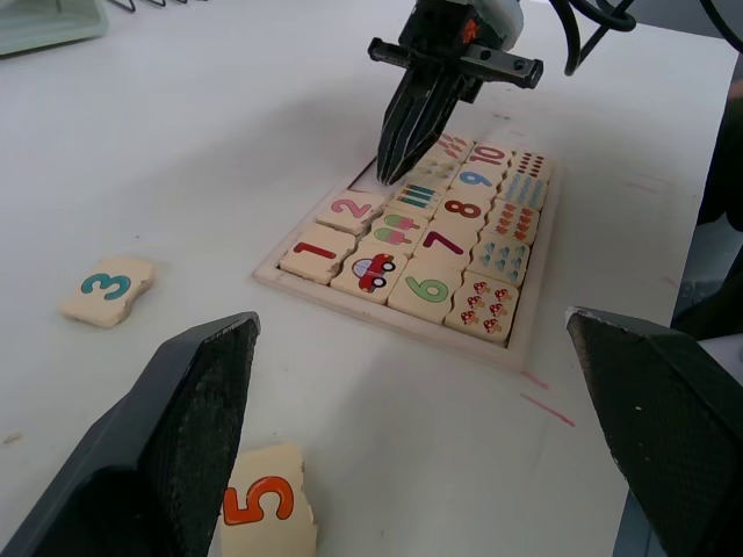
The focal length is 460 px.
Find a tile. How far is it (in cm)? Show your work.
Position in the image: (101, 302)
Edges: (85, 321), (136, 260)
Size in pixels = √((136 - 85)² + (321 - 260)²) = 80 px
Actual size ≈ 3.7 cm
Distance = focal length × actual size / size in pixels = 460 × 3.7 / 80 = 21.3 cm
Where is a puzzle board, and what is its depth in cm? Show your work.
Position in the image: (383, 254)
Edges: (314, 206), (545, 266)
Size in pixels = √((545 - 314)² + (266 - 206)²) = 239 px
Actual size ≈ 13.1 cm
Distance = focal length × actual size / size in pixels = 460 × 13.1 / 239 = 25.2 cm
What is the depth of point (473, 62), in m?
0.246
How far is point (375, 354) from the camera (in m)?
0.192
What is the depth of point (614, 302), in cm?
22.5
